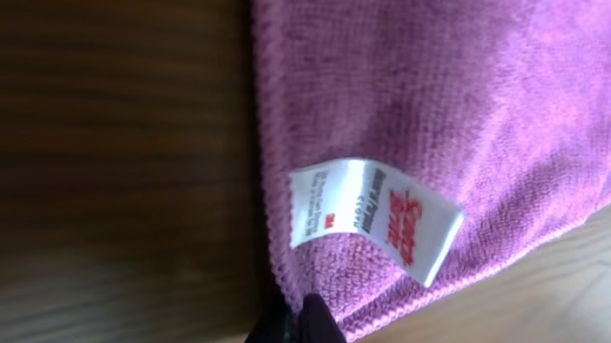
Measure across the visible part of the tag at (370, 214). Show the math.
Real size: about 3.6 cm
Edges: (292, 192), (453, 239)
Apparent size = sqrt((453 - 292)^2 + (239 - 192)^2) = 168 px
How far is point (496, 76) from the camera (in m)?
0.10
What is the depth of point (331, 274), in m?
0.10
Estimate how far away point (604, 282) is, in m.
0.26
